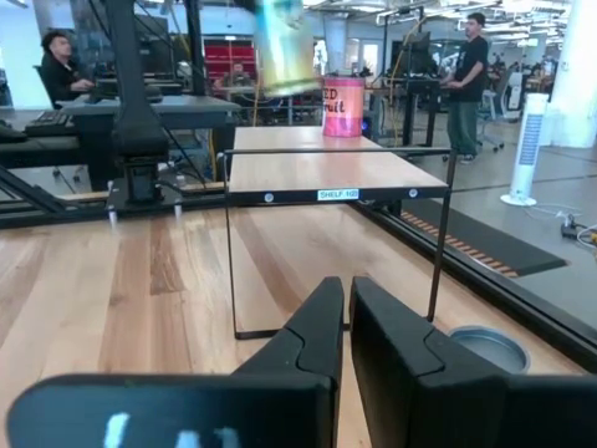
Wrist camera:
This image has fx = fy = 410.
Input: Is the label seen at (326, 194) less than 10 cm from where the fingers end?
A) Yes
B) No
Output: B
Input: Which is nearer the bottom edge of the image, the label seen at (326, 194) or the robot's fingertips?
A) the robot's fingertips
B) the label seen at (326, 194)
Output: A
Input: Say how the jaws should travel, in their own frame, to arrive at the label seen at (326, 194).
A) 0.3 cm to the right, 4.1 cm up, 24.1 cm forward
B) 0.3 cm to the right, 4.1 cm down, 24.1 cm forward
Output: B
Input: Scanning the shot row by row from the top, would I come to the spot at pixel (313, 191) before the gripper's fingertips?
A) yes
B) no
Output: A
